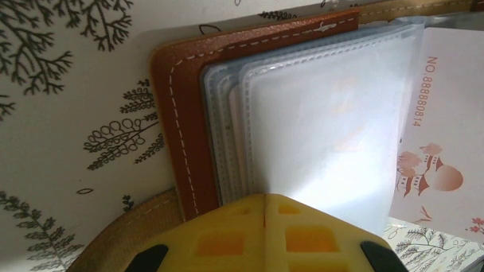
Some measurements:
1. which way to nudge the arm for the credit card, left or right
right
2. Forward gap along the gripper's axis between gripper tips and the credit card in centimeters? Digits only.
1.4
